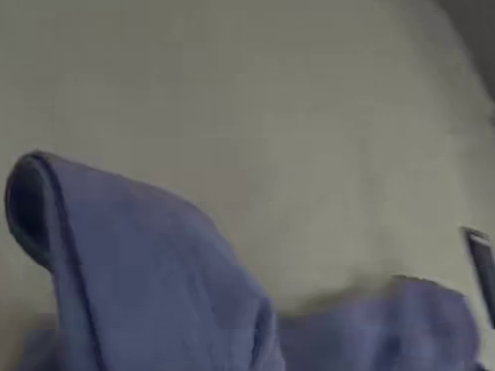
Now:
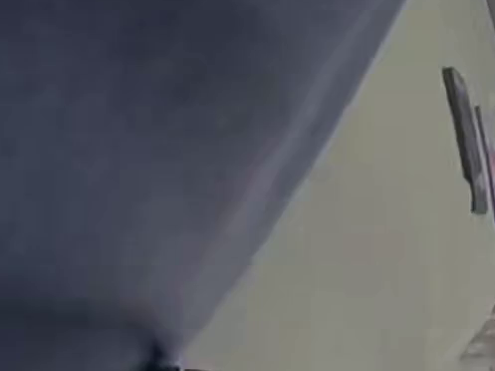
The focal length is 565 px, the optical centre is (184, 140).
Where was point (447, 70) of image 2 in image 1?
[466, 230]
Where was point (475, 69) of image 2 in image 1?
out of view
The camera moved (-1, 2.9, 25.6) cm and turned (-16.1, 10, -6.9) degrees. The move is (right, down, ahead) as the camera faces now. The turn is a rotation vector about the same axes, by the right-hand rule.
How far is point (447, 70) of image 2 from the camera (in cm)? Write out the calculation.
In image 1: (466, 230)
Lens distortion: too large to triangulate
Estimated depth: about 53.0 cm
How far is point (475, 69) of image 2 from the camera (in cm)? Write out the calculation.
In image 1: out of view, so can't triangulate
Estimated depth: about 66.7 cm
